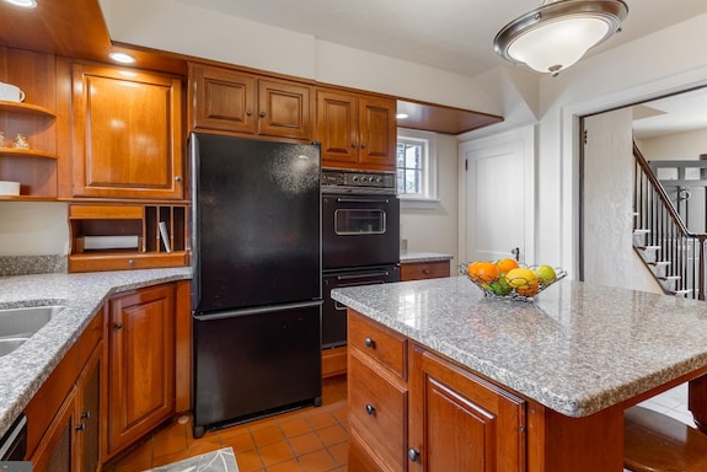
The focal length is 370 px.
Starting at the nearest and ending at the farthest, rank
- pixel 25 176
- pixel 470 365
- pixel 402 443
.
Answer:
pixel 470 365
pixel 402 443
pixel 25 176

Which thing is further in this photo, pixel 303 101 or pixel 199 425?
pixel 303 101

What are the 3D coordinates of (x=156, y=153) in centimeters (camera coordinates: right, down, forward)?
(-123, -52, 223)

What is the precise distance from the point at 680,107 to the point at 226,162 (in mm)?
5001

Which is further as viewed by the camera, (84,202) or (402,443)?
(84,202)

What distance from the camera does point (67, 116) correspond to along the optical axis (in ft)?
6.62

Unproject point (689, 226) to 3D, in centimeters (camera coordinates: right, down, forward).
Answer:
(461, -13, 524)

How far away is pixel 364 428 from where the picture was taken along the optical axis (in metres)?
1.40

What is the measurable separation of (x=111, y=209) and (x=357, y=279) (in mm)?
1628

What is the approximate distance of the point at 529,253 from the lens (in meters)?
3.32

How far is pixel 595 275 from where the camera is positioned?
3.56 meters

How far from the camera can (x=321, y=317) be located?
2.40 metres

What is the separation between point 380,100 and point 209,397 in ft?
7.60

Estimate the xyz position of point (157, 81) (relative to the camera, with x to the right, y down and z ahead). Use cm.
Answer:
(-122, -96, 223)

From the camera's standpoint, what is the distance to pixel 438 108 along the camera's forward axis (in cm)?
305

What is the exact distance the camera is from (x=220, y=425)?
2127mm

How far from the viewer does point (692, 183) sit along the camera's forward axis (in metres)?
5.12

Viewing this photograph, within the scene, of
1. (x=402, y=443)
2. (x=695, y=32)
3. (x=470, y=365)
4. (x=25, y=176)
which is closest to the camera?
(x=470, y=365)

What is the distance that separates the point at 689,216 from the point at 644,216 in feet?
5.44

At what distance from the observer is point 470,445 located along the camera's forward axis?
93cm

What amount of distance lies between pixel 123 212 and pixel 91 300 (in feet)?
3.09

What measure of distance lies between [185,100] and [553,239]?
3.02 m
